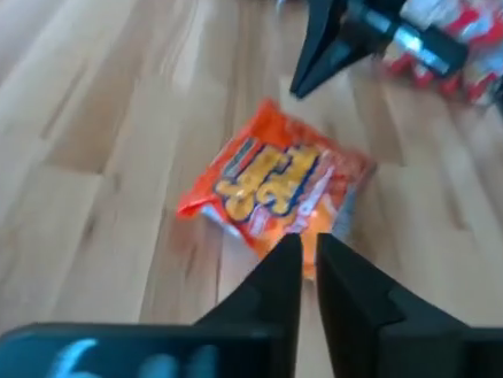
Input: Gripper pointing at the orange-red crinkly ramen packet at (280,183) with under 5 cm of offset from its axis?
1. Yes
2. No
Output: 1
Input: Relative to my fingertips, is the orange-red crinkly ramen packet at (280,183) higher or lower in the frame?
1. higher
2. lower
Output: 1
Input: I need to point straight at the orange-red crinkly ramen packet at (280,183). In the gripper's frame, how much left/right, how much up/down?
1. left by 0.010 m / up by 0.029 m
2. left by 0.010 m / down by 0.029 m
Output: 2
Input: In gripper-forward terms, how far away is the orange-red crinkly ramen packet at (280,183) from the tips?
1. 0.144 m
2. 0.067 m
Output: 1
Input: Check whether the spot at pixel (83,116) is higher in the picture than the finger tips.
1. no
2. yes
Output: 2
